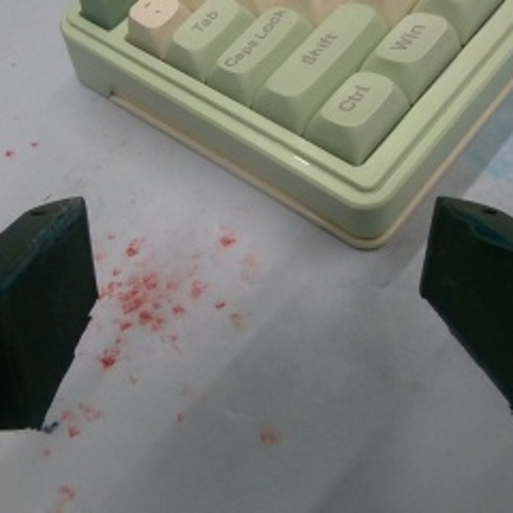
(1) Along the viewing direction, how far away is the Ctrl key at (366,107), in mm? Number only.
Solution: 114
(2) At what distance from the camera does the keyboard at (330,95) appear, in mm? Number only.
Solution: 125
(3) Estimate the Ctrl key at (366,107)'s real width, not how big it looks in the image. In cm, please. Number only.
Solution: 1.6
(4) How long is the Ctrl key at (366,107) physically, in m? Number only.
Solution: 0.023
